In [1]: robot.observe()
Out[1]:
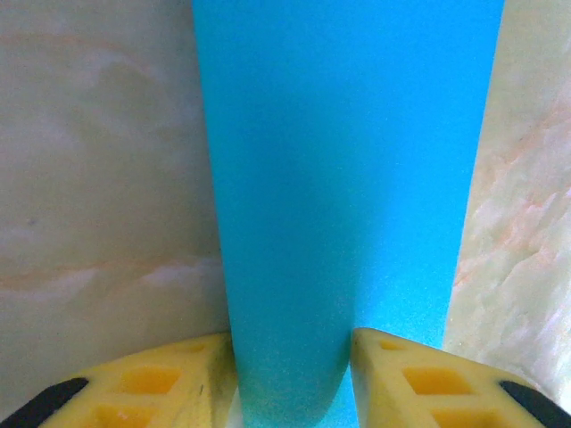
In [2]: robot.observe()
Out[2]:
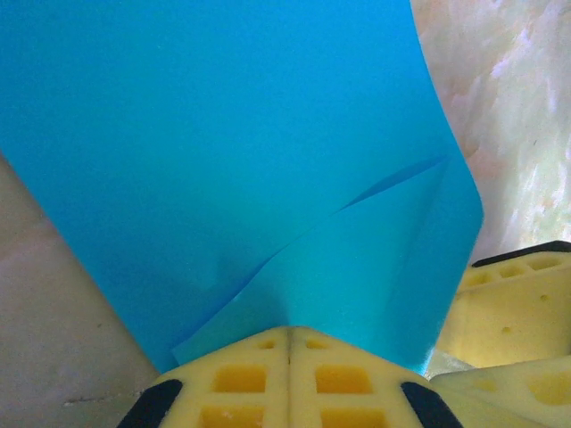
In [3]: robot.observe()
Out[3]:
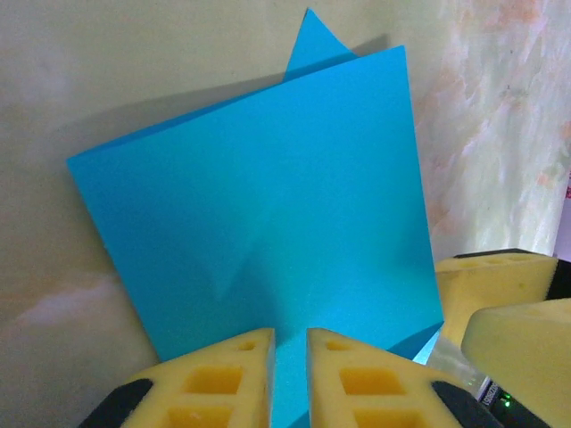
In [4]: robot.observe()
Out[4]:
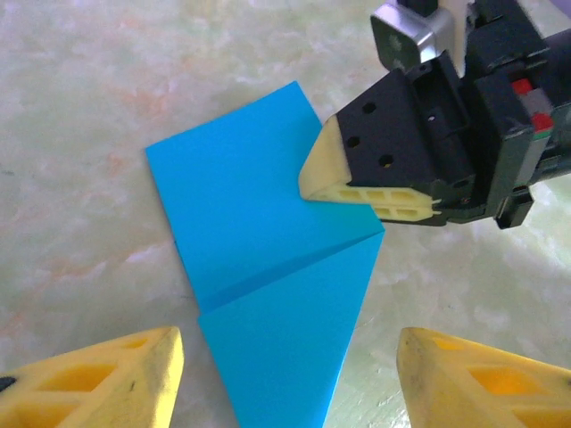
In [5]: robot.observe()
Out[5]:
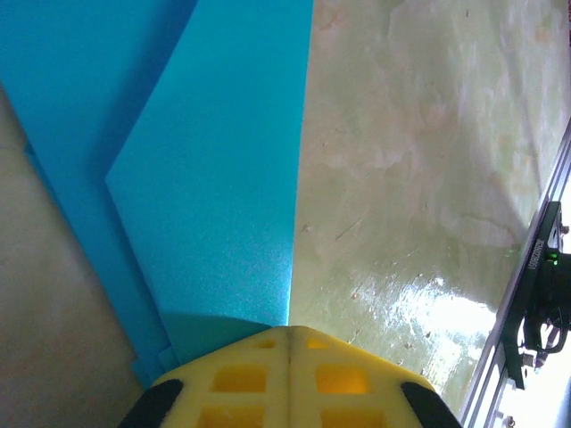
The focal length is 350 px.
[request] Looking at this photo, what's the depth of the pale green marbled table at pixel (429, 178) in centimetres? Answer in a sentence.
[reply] The distance between the lens and the pale green marbled table at pixel (429, 178) is 16.3 cm.
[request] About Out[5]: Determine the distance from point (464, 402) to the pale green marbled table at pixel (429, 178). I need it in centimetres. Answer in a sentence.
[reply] The direct distance between point (464, 402) and the pale green marbled table at pixel (429, 178) works out to 14.8 cm.
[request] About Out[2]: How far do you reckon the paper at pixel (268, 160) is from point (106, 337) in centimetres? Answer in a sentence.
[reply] Measured in 3D, the distance from the paper at pixel (268, 160) to point (106, 337) is 4.7 cm.
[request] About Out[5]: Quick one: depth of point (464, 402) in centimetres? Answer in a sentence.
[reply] The range from the camera to point (464, 402) is 21.3 cm.
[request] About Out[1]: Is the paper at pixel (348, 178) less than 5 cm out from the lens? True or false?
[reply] false
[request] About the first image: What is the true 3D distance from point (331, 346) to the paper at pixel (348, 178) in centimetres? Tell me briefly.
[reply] Straight-line distance, point (331, 346) to the paper at pixel (348, 178): 4.6 cm.
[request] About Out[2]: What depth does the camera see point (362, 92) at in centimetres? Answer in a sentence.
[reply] The estimated depth of point (362, 92) from the camera is 9.2 cm.
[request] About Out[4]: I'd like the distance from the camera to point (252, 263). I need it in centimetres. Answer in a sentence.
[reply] As far as I can tell, point (252, 263) is 17.2 cm from the camera.
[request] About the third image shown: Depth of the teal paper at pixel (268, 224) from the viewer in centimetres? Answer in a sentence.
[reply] Along the camera's viewing axis, the teal paper at pixel (268, 224) is 8.2 cm out.
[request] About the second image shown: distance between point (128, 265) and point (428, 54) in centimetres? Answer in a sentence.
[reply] The estimated distance from point (428, 54) to point (128, 265) is 10.4 cm.
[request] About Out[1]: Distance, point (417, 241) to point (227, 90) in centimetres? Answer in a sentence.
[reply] The vector from point (417, 241) to point (227, 90) has a length of 7.6 cm.
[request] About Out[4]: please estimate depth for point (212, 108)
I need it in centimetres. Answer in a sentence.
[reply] The estimated depth of point (212, 108) from the camera is 23.3 cm.
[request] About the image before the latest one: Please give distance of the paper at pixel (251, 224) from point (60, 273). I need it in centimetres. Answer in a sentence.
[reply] As the crow flies, the paper at pixel (251, 224) to point (60, 273) is 9.5 cm.
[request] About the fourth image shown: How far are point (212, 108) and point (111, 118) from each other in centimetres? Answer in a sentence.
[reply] A straight line from point (212, 108) to point (111, 118) would be 6.3 cm long.
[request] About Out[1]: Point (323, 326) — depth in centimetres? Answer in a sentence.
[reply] The distance from the camera to point (323, 326) comes out to 9.0 cm.
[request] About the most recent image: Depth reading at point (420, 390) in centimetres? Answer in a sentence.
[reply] The range from the camera to point (420, 390) is 6.1 cm.
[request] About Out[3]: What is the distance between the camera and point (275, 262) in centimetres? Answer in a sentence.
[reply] The range from the camera to point (275, 262) is 8.5 cm.
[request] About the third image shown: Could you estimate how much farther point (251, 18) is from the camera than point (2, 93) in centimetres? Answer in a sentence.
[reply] The difference in camera distance, point (251, 18) minus point (2, 93), is 2.5 cm.
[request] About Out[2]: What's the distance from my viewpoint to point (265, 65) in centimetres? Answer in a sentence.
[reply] Point (265, 65) is at a depth of 7.2 cm.
